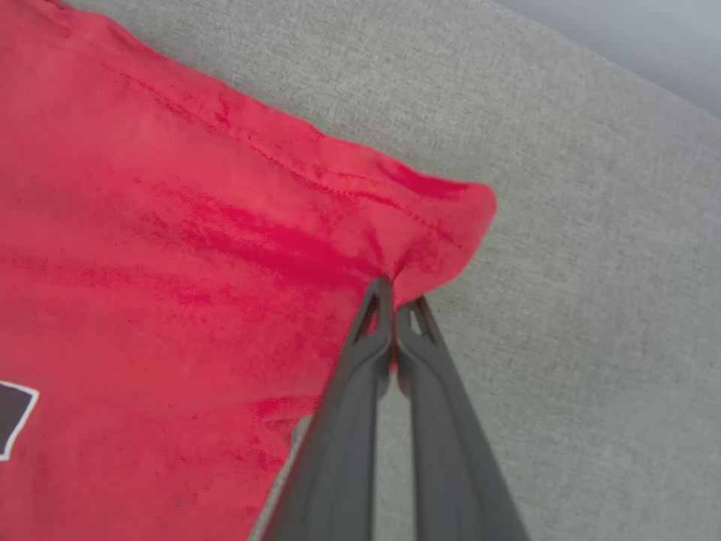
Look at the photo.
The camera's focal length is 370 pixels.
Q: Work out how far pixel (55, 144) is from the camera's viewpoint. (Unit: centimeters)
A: 15.2 centimeters
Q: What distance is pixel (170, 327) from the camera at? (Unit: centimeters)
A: 15.2 centimeters
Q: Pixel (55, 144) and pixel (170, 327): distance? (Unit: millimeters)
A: 87 millimeters
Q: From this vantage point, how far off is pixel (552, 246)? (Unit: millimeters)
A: 164 millimeters
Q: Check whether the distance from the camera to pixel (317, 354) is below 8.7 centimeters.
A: no
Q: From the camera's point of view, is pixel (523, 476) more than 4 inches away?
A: yes
